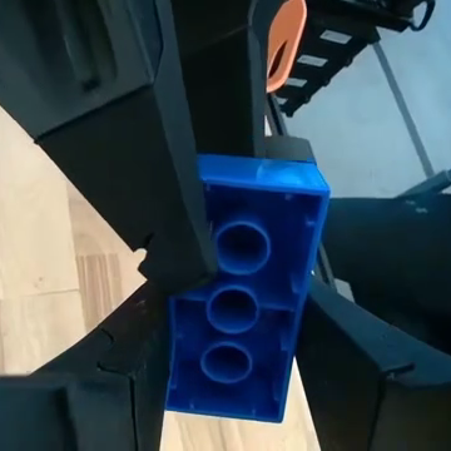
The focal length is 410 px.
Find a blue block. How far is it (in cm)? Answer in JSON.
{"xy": [234, 318], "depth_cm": 9.1}
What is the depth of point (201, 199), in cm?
7.3
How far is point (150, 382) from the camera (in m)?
0.07
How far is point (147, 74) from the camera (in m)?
0.06
